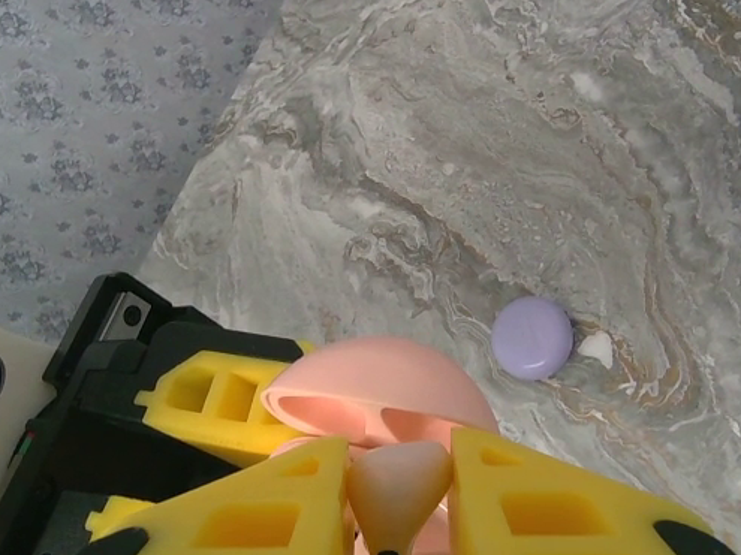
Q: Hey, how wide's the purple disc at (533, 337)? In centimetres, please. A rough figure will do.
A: Just about 5 cm.
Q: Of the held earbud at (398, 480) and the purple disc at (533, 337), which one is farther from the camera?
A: the purple disc
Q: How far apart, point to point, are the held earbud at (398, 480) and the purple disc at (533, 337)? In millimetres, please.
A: About 268 mm apart.
